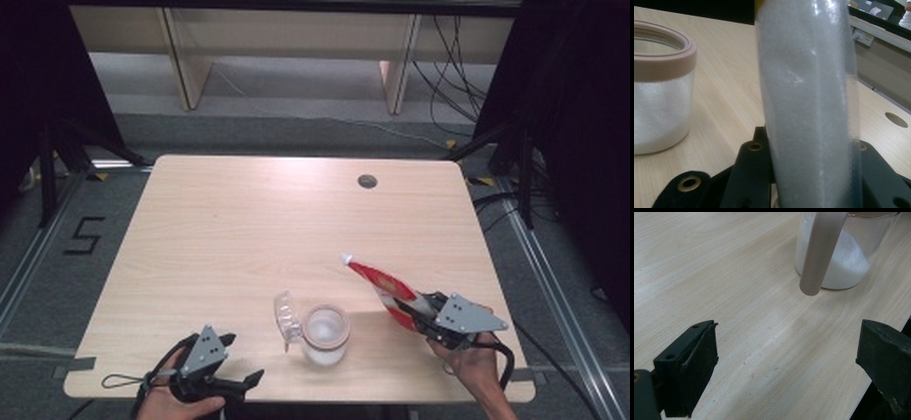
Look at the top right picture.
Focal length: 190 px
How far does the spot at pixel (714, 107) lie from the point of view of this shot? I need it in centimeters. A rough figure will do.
25
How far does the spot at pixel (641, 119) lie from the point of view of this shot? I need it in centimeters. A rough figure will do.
15
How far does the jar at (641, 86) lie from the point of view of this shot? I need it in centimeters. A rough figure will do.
13
